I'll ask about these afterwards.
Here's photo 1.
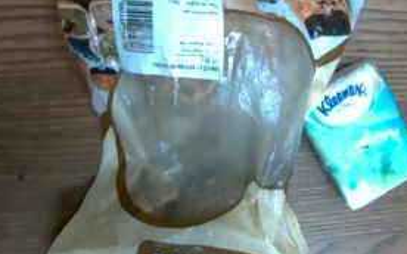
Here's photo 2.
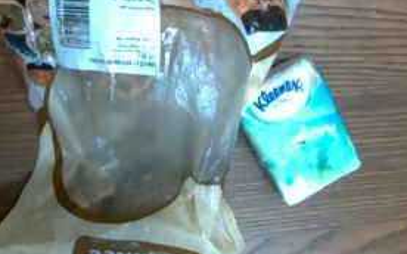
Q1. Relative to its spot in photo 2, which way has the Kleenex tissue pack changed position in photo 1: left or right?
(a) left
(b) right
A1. b

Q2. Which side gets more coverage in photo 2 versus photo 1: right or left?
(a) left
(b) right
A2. b

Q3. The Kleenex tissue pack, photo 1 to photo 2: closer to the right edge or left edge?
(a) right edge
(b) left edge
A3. b

